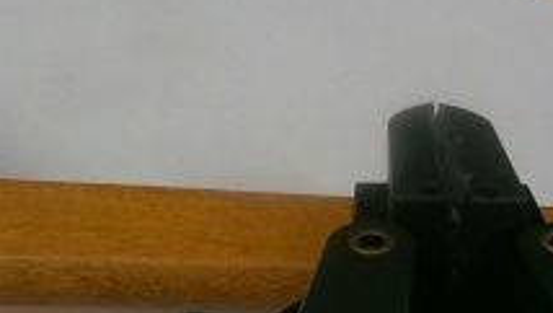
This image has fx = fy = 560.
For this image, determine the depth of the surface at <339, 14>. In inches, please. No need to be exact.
That's 14 in.

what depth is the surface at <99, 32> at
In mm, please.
Estimated at 332 mm.

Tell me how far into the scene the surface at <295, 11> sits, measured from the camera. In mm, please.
I'd estimate 345 mm.

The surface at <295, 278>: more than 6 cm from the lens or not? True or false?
true

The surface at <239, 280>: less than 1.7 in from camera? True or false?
false

